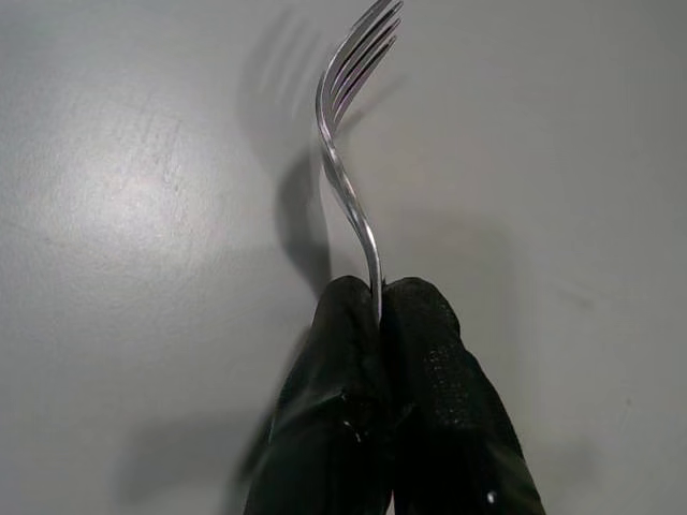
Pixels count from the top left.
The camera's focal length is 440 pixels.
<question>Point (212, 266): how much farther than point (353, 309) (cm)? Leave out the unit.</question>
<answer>2.7</answer>
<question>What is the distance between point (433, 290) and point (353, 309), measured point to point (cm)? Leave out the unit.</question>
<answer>2.1</answer>
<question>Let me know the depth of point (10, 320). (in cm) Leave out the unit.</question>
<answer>8.8</answer>
